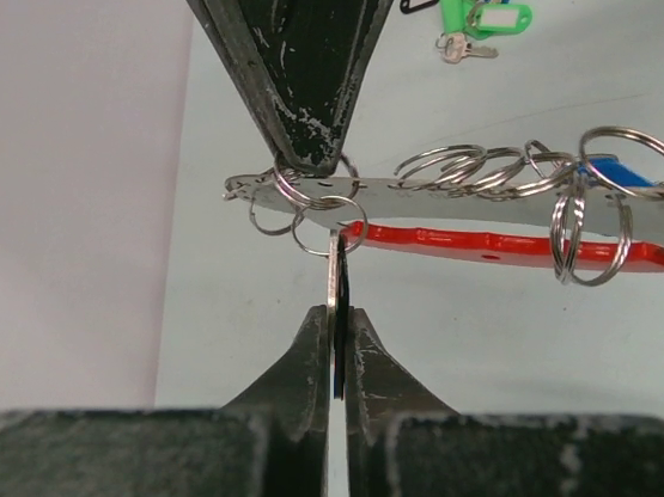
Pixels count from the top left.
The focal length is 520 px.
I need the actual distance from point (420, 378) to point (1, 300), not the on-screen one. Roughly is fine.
19 in
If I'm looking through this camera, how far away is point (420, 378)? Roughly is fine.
17 in
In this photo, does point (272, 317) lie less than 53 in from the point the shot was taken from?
yes
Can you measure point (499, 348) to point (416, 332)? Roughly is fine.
3 in
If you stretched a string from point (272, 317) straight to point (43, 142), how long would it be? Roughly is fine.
14 in
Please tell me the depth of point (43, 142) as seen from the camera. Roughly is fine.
25 in
